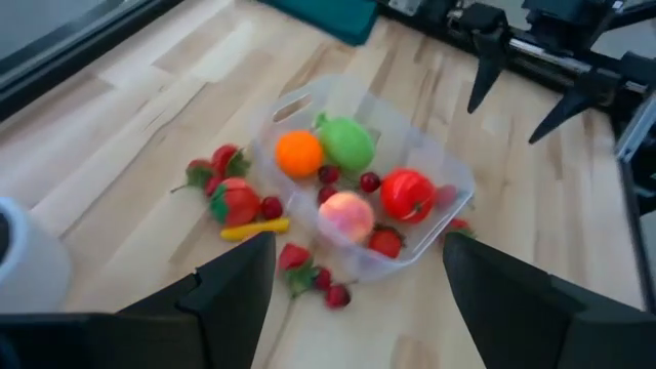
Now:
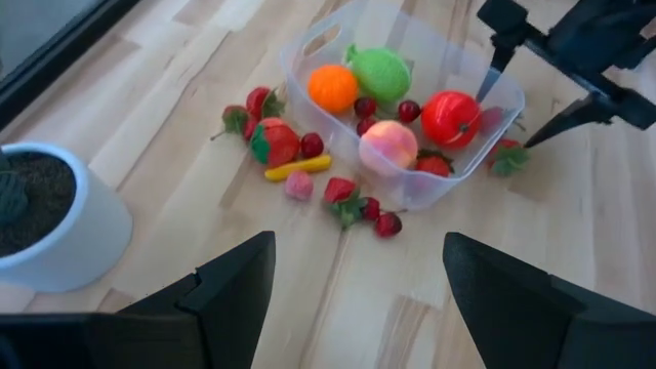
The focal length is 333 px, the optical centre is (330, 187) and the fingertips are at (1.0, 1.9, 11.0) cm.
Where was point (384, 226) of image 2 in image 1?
[334, 297]
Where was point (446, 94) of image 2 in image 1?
[405, 173]
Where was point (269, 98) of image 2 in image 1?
[235, 157]
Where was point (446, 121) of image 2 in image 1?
[402, 199]
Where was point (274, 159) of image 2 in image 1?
[231, 219]
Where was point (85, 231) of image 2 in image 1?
[21, 279]
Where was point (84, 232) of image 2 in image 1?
[20, 280]
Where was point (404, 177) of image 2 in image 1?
[357, 252]
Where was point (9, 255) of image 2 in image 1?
out of view
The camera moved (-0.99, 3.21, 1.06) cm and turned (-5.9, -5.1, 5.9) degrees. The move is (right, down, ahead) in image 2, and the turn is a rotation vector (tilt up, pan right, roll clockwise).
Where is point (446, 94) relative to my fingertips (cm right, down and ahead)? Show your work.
Same point in image 1: (405, 173)
Lens distortion: small
Without the rotation = (405, 173) rotated by (5.9, 5.1, -5.9) degrees = (434, 128)
Disparity in y = 128 − 94 = 34 px
Pixels from centre = 128 − 187 = -59 px
Depth = (focal length × move down − pixels from centre × move ahead) / disparity = (333 × 3.21 − (-59) × 1.06) / 34 = (1068.93 − (-62.54)) / 34 = 1131.47 / 34 = 33.3 cm
Right of the camera = (x − centre x) × depth / focal length = (446 − 330) × 33.3 / 333 = 11.6 cm
Down from the camera = (y − centre y) × depth / focal length = (94 − 187) × 33.3 / 333 = -9.3 cm
From the fingertips = (right, down, depth) − fingertips = (11.6, -9.3, 33.3) − (1.0, 1.9, 11.0) = (10.6, -11.2, 22.3) cm
Between the fingers? no
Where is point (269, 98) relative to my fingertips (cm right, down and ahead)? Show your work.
Same point in image 1: (235, 157)
Lens distortion: small
Without the rotation = (235, 157) rotated by (5.9, 5.1, -5.9) degrees = (261, 131)
Disparity in y = 131 − 98 = 33 px
Pixels from centre = 131 − 187 = -56 px
Depth = (focal length × move down − pixels from centre × move ahead) / disparity = (333 × 3.21 − (-56) × 1.06) / 33 = (1068.93 − (-59.36)) / 33 = 1128.29 / 33 = 34.2 cm
Right of the camera = (x − centre x) × depth / focal length = (269 − 330) × 34.2 / 333 = -6.3 cm
Down from the camera = (y − centre y) × depth / focal length = (98 − 187) × 34.2 / 333 = -9.1 cm
From the fingertips = (right, down, depth) − fingertips = (-6.3, -9.1, 34.2) − (1.0, 1.9, 11.0) = (-7.3, -11.0, 23.2) cm
Between the fingers? no
